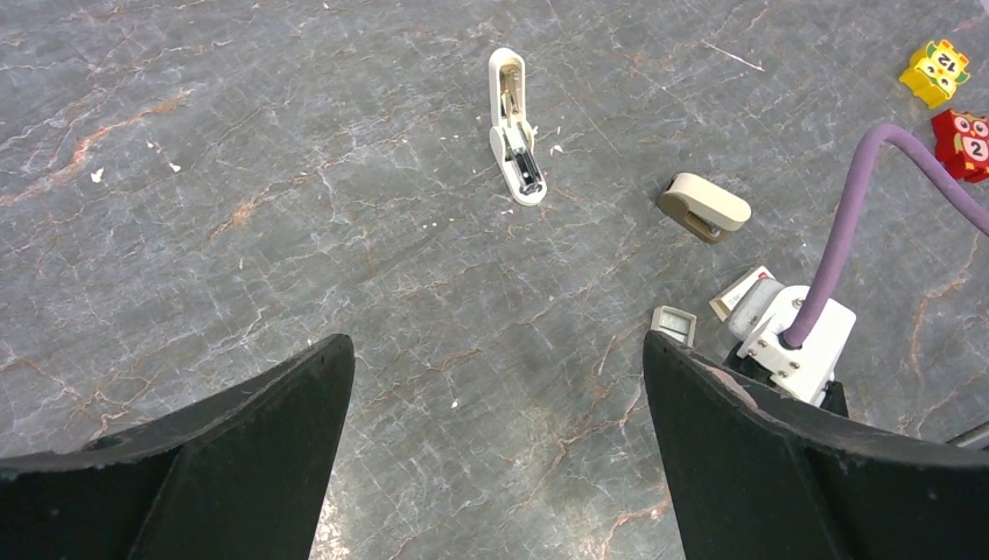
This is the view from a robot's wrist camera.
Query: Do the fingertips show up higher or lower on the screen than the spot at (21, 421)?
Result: Higher
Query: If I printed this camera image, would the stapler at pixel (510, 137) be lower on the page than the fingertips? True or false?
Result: False
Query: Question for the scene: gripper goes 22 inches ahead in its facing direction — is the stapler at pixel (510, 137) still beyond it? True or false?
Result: False
